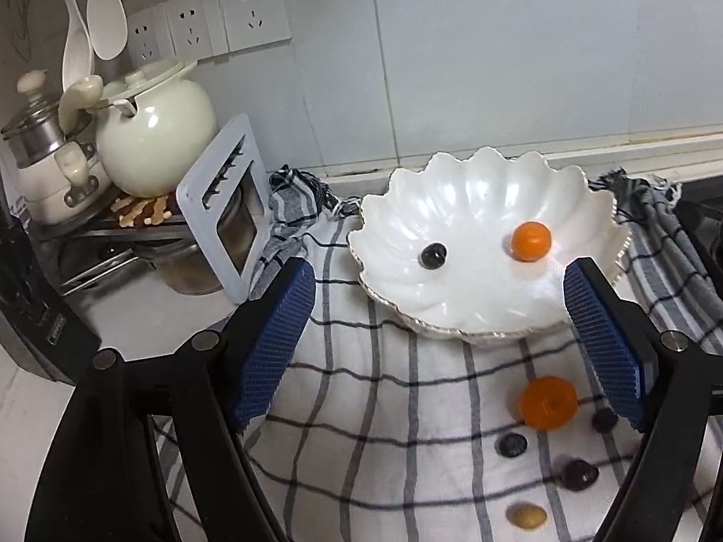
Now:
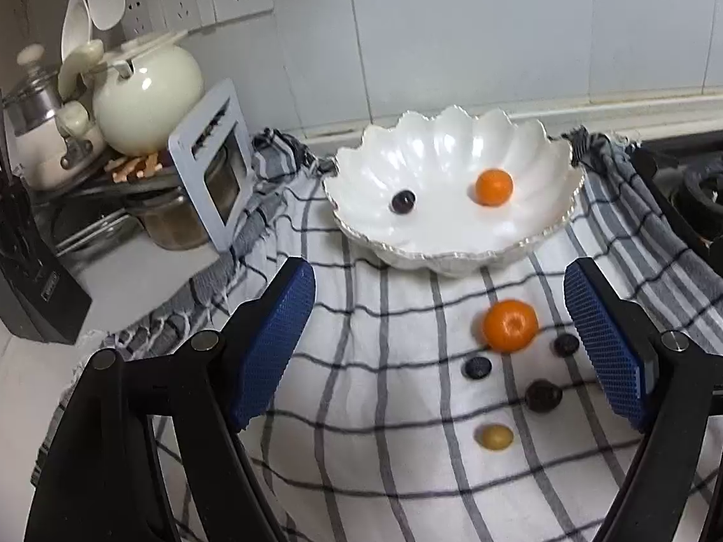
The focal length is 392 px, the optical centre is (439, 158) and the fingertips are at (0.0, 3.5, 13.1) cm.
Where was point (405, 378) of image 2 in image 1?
[435, 454]
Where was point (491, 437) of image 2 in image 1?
[524, 518]
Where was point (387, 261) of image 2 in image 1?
[416, 330]
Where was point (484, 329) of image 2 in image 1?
[520, 407]
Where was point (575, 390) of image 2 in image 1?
[611, 466]
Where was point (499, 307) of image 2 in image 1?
[538, 385]
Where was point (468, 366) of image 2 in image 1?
[503, 444]
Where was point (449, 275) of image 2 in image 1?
[483, 347]
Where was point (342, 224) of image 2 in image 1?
[367, 286]
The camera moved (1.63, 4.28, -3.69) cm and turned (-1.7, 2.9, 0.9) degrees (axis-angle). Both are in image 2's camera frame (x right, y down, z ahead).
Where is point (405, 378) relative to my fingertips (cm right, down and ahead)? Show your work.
Match in image 1: (435, 454)
Lens distortion: too large to triangulate
Estimated depth ≈ 28.4 cm
Right of the camera ≈ -2.8 cm
Down from the camera ≈ 18.0 cm
From the fingertips = (right, down, depth) - fingertips = (-2.8, 18.0, 28.4) - (0.0, 3.5, 13.1) = (-2.8, 14.5, 15.3) cm
Between the fingers? no
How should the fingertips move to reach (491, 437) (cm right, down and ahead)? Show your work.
Match in image 1: (524, 518)
Lens distortion: too large to triangulate
Estimated depth ≈ 22.1 cm
Right of the camera ≈ 3.7 cm
Down from the camera ≈ 19.5 cm
From the fingertips = (right, down, depth) - fingertips = (3.7, 19.5, 22.1) - (0.0, 3.5, 13.1) = (3.7, 16.0, 9.0) cm
Between the fingers? no
